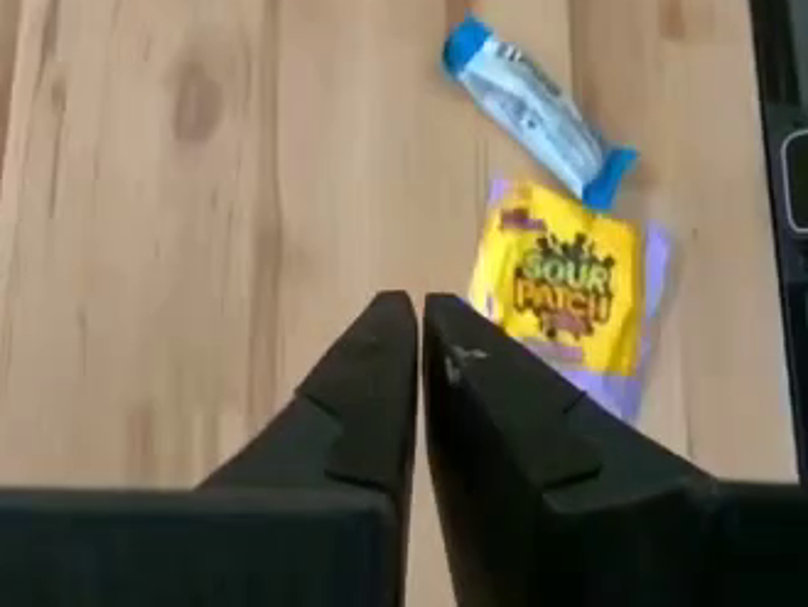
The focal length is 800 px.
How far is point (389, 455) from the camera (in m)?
0.063
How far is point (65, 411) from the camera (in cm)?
26.4
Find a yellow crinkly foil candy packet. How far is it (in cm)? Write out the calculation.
Position in the image: (556, 276)
Edge pixels: (479, 254), (639, 300)
Apparent span = sqrt((639 - 479)^2 + (300 - 254)^2) = 166 px
True span ≈ 6.7 cm
Distance = focal length * true span / apparent span = 800 * 6.7 / 166 = 32.3 cm
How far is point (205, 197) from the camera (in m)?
0.291
